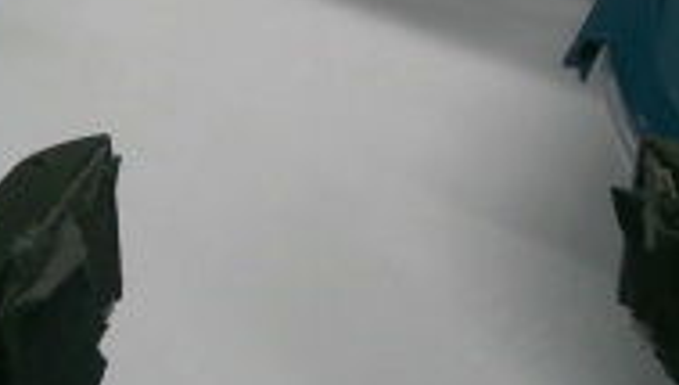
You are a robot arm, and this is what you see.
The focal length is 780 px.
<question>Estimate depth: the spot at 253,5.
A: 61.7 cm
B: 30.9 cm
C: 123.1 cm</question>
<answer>B</answer>
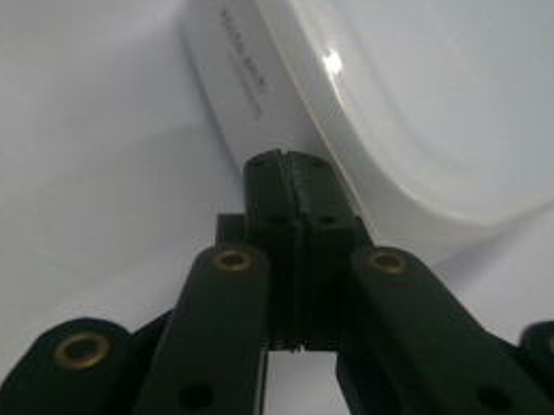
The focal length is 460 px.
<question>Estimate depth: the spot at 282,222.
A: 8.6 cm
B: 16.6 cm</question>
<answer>A</answer>
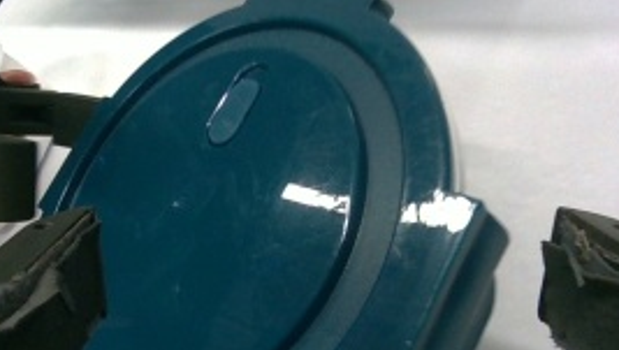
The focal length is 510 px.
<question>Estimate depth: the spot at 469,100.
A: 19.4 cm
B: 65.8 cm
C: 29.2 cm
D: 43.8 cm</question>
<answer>A</answer>
